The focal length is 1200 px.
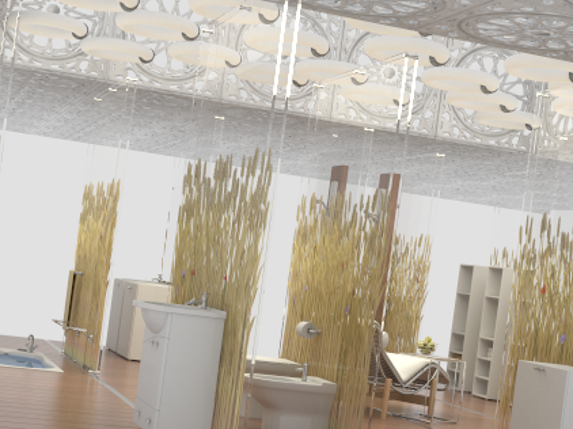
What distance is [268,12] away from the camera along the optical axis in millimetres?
6477

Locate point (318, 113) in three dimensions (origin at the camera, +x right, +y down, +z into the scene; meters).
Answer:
(0.24, -0.78, 9.36)

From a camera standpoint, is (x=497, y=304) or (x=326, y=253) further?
(x=497, y=304)

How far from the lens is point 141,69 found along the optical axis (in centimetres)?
1245

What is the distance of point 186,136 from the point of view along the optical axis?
13.6 meters

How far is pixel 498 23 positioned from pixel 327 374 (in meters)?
2.64

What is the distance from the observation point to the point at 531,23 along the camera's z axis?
7.54m

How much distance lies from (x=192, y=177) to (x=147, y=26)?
3365mm

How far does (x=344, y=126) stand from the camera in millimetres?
8773

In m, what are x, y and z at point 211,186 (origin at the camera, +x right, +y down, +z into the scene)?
(-0.45, -0.16, 7.14)

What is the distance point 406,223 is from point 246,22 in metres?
7.09

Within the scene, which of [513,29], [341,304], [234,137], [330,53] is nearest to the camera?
[234,137]

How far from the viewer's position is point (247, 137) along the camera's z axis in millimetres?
6519

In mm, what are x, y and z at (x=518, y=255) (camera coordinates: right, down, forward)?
(1651, 298, 8636)

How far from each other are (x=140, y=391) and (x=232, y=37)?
2.14 meters

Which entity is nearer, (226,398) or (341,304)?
(226,398)

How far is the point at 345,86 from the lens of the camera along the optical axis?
8.86 metres

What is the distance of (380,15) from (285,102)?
71.6 inches

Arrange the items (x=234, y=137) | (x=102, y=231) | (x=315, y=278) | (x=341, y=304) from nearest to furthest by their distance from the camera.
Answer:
(x=234, y=137) → (x=341, y=304) → (x=315, y=278) → (x=102, y=231)

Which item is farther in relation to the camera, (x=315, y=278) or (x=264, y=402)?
(x=315, y=278)

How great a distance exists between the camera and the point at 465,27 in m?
7.81

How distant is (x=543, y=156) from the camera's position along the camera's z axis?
27.9ft

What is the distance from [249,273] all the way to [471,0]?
2.21 meters
